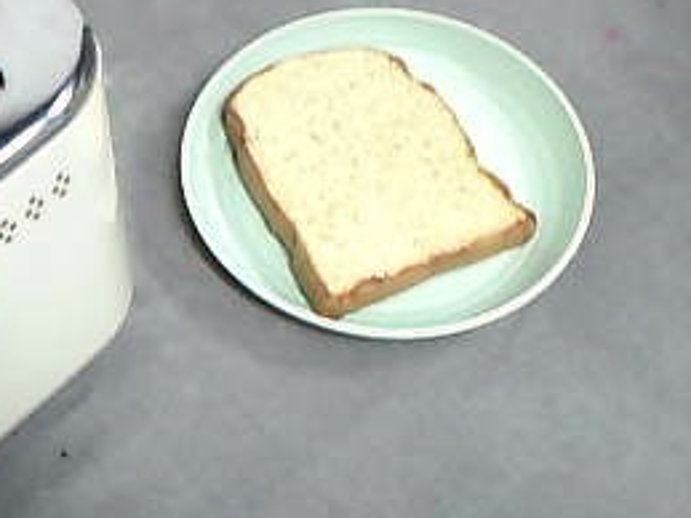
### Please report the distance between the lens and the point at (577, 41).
691 mm

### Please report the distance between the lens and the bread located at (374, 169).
603 mm

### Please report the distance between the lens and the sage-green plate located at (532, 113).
654 mm

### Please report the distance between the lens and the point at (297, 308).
569 mm

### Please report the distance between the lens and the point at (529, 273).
592 mm

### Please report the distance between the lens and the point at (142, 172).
623 mm

